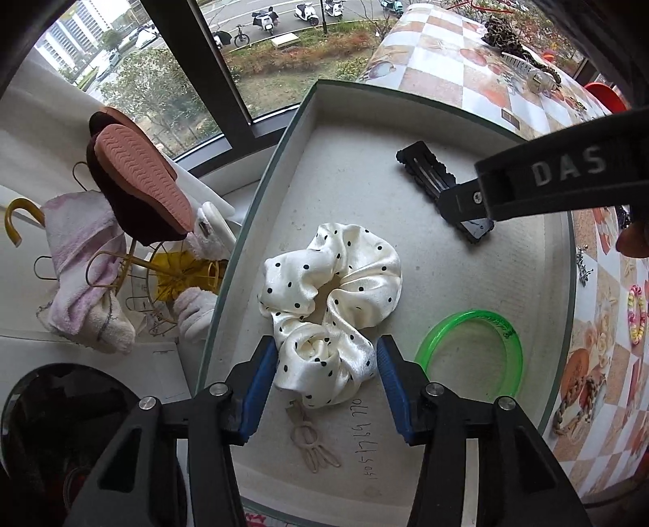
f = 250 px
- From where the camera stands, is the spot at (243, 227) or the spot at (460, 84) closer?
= spot at (243, 227)
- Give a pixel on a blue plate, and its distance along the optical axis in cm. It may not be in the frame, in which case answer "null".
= null
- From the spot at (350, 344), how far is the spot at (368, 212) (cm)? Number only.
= 8.6
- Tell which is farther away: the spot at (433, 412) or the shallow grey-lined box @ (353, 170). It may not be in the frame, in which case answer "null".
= shallow grey-lined box @ (353, 170)
